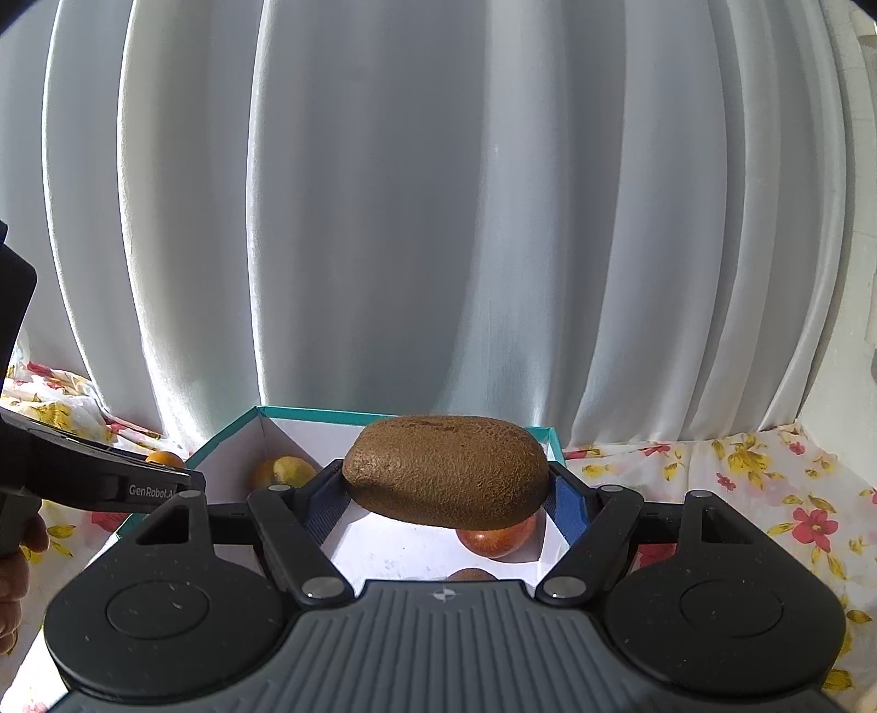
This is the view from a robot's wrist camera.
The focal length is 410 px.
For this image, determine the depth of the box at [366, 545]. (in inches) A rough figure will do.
13 in
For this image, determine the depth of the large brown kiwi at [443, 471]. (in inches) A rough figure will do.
5 in
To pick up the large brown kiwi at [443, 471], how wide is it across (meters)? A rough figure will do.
0.04 m
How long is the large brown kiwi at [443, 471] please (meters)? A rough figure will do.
0.06 m
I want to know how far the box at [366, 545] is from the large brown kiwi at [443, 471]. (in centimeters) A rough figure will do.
27 cm
